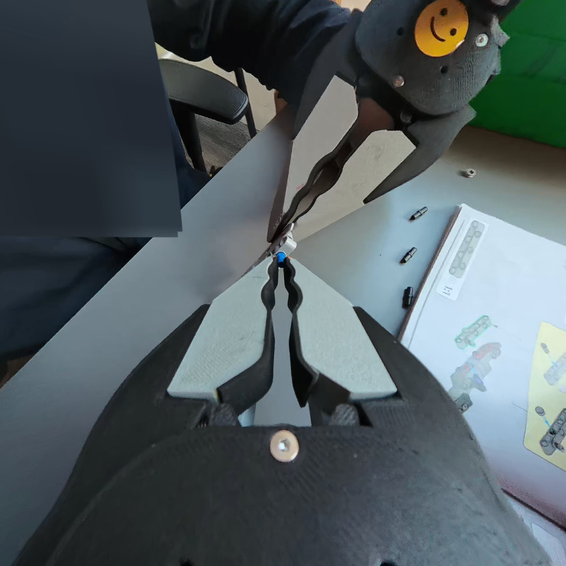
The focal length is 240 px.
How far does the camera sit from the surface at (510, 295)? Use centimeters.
Around 18.8 centimeters.

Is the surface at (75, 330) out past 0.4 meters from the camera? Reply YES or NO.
NO

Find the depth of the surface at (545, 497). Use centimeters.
Its depth is about 14.0 centimeters.

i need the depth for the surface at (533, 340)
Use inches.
Its depth is about 6.9 inches.

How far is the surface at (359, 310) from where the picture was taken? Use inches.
Estimated at 3.7 inches.

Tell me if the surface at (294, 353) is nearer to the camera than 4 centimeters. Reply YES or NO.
NO

